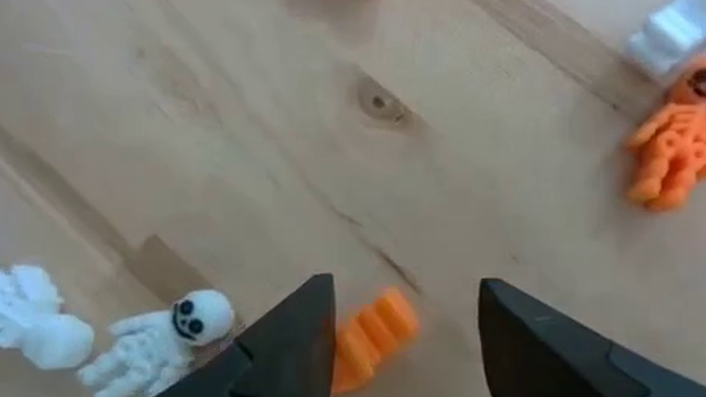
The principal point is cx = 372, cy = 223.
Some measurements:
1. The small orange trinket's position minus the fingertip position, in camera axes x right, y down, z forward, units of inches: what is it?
(-0.4, 0.3, 0.1)
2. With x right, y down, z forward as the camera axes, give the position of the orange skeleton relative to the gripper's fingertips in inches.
(2.3, -1.4, 0.0)
